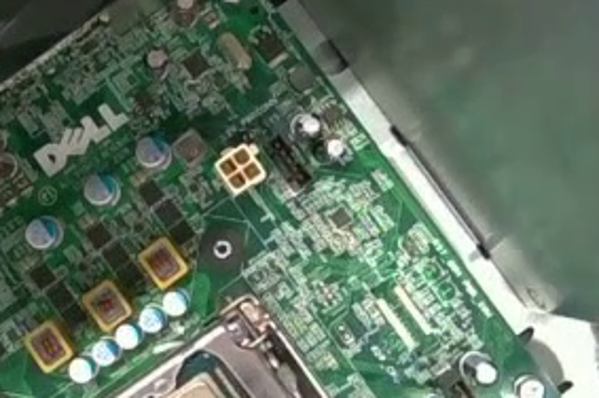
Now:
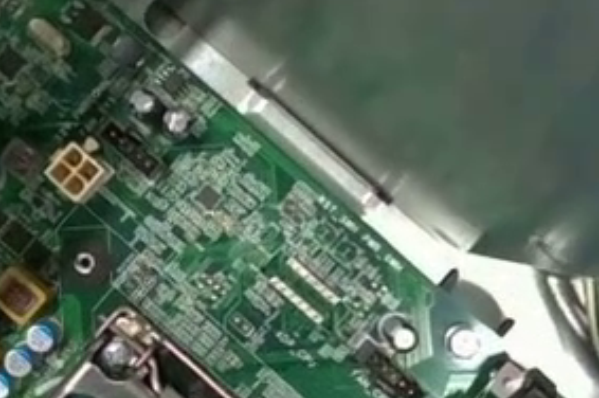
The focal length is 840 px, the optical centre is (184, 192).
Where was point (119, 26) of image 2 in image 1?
[296, 56]
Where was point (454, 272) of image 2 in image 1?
[529, 330]
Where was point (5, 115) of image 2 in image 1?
[182, 107]
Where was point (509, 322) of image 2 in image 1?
[568, 384]
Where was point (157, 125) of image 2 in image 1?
[313, 147]
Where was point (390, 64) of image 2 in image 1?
[590, 139]
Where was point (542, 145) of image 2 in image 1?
out of view
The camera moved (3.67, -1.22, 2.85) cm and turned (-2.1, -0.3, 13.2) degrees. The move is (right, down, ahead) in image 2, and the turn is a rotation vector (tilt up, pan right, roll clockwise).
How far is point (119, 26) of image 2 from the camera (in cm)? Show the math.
In image 1: (296, 56)
Lens distortion: small
Without the rotation = (296, 56) rotated by (2.1, 0.3, -13.2) degrees = (263, 2)
Parallax in x = 263 - 119 = 144 px
Pixels from centre = 263 - 184 = 79 px
Depth = (focal length * move right - pixels from centre * move ahead) / parallax = (840 * 3.67 - 79 * 2.85) / 144 = (3082.8 - 225.15) / 144 = 2857.65 / 144 = 19.8 cm
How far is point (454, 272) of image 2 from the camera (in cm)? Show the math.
In image 1: (529, 330)
Lens distortion: small
Without the rotation = (529, 330) rotated by (2.1, 0.3, -13.2) degrees = (552, 216)
Parallax in x = 552 - 454 = 98 px
Pixels from centre = 552 - 184 = 368 px
Depth = (focal length * move right - pixels from centre * move ahead) / parallax = (840 * 3.67 - 368 * 2.85) / 98 = (3082.8 - 1048.8) / 98 = 2034 / 98 = 20.8 cm
